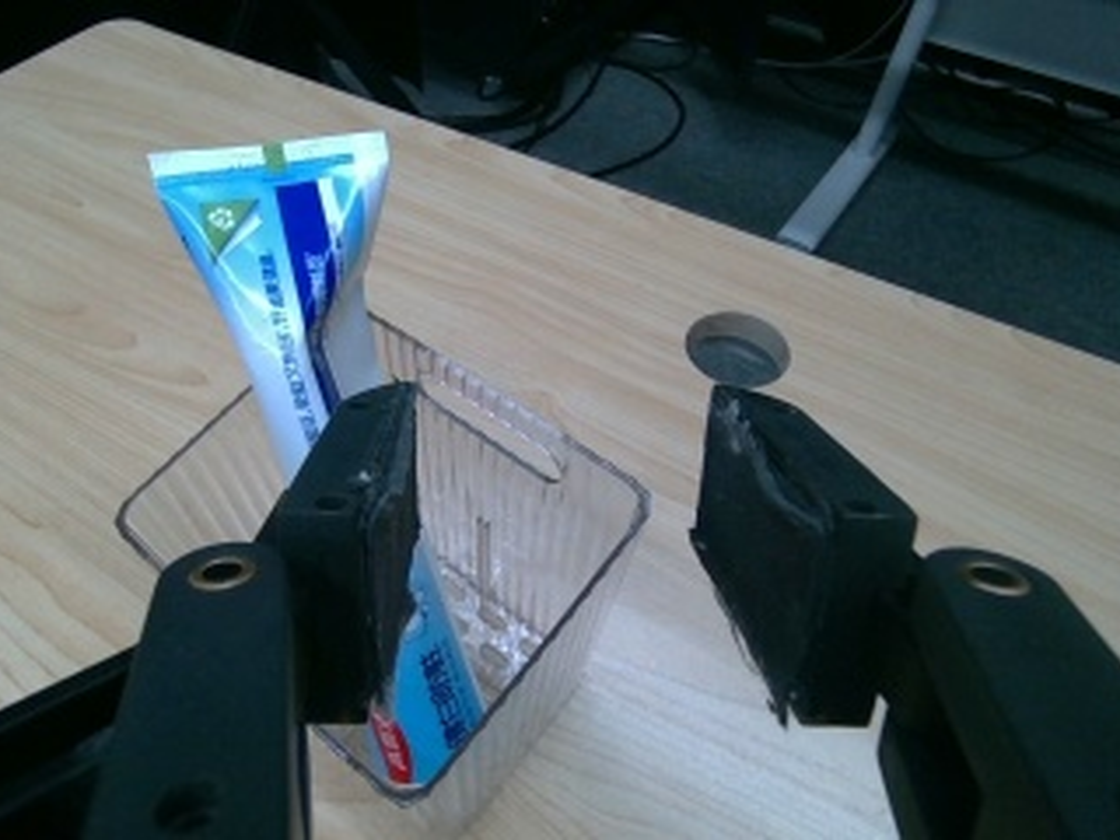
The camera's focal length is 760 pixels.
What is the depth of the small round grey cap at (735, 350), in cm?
36.5
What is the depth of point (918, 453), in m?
0.33
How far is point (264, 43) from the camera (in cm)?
138.1
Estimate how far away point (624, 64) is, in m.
1.74
